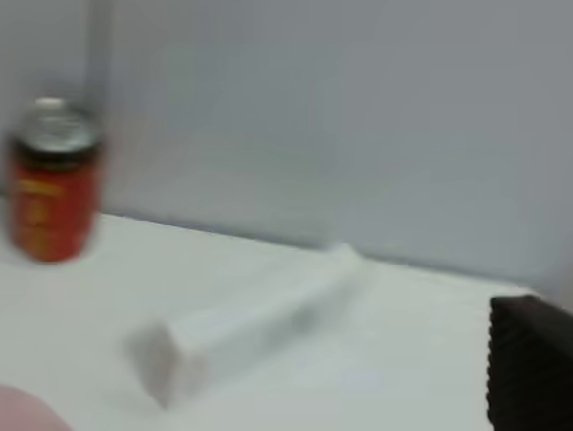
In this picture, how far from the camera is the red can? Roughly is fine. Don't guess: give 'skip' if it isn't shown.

56 centimeters

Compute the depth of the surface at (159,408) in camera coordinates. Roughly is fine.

55 centimeters

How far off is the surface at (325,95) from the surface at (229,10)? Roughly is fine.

10 centimeters

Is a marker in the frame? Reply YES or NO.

NO

